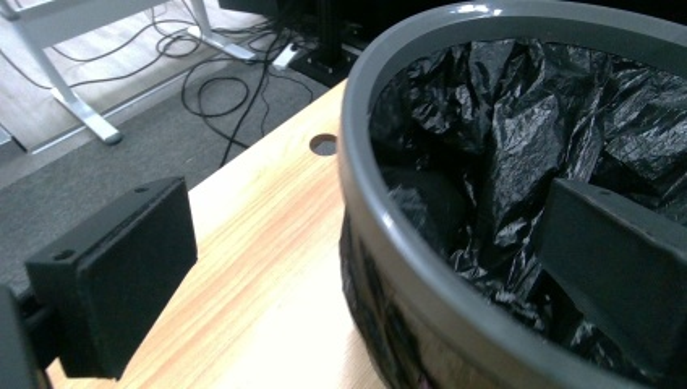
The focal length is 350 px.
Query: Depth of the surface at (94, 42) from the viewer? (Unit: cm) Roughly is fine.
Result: It's 191 centimetres away.
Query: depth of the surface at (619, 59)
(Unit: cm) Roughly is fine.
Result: Roughly 23 centimetres.
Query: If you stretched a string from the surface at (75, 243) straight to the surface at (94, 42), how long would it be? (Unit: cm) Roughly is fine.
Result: I'd say 241 centimetres.
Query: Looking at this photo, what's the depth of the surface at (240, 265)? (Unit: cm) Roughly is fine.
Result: 42 centimetres from the camera.
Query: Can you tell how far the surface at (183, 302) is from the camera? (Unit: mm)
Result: The depth is 389 millimetres.
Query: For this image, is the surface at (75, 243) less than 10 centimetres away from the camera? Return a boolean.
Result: true
